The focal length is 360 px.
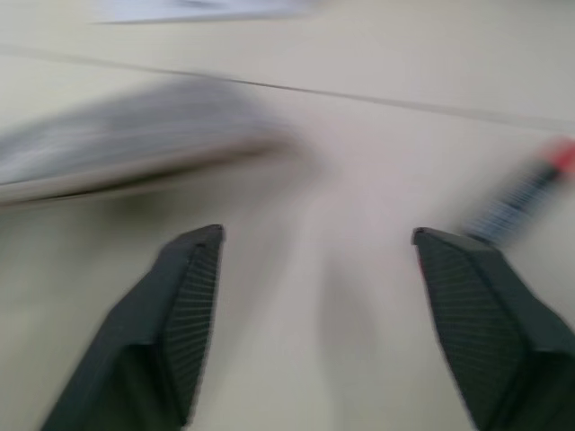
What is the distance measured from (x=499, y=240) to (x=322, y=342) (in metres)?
0.096

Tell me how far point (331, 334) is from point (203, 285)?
0.264 feet

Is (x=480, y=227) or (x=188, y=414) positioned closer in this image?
(x=188, y=414)

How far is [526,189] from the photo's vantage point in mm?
179

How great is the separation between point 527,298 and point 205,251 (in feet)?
0.213

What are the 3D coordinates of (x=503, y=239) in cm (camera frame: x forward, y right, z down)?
(16.3, 10.3, 1.1)

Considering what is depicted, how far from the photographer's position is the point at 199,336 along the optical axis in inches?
2.93

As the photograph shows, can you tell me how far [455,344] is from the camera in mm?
76

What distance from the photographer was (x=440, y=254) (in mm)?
86

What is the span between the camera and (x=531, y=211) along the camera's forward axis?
0.564 feet

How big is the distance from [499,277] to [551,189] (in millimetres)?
149

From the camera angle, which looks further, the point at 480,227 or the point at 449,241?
the point at 480,227

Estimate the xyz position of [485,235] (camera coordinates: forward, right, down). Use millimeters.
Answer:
(164, 95, 9)

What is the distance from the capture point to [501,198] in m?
0.178

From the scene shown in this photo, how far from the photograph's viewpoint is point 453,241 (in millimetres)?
83

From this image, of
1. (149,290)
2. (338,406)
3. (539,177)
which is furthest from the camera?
(539,177)

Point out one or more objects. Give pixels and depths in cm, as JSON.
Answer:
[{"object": "red marker", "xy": [526, 192], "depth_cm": 17.8}]

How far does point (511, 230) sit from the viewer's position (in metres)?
0.166
